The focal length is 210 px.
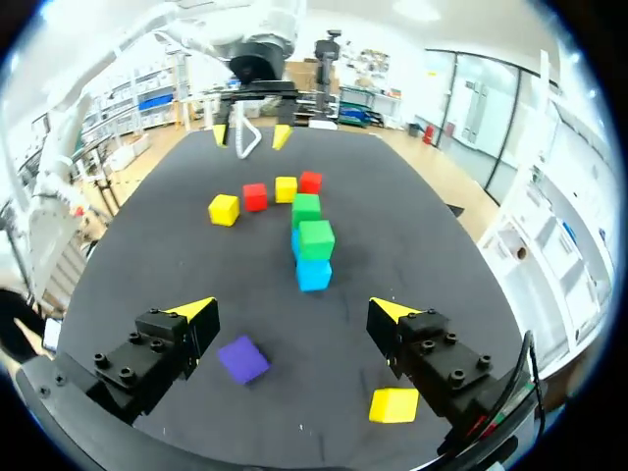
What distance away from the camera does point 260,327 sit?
0.596 feet

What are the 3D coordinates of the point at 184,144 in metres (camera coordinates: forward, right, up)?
(0.504, -0.339, 0.247)

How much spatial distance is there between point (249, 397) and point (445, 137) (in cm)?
498.1

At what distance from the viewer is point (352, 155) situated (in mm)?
496

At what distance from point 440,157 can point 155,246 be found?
4134mm

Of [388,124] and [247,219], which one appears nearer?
[247,219]

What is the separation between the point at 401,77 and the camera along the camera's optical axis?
3333 millimetres

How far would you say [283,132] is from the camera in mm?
278

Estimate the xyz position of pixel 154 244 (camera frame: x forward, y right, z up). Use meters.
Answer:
(0.239, -0.206, -0.023)

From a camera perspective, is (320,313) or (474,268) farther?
(474,268)

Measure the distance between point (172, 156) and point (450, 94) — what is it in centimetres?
491.5

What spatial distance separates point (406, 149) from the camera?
2929mm

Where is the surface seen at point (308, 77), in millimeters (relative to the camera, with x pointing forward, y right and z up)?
(2743, 131, 2501)

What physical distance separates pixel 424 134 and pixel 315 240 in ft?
15.77

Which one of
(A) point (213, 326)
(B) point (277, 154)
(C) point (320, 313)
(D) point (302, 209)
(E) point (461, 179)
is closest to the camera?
(A) point (213, 326)

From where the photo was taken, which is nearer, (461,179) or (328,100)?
(328,100)

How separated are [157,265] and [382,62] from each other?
5.10m

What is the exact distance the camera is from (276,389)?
0.14 m

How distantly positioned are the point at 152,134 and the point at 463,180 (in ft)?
17.75

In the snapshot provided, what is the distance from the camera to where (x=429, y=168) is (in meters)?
2.48

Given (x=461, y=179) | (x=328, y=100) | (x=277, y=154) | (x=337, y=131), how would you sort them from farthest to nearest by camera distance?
1. (x=461, y=179)
2. (x=328, y=100)
3. (x=337, y=131)
4. (x=277, y=154)

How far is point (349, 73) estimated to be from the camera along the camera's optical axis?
10.860ft

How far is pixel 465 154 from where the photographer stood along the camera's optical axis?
282.4 cm
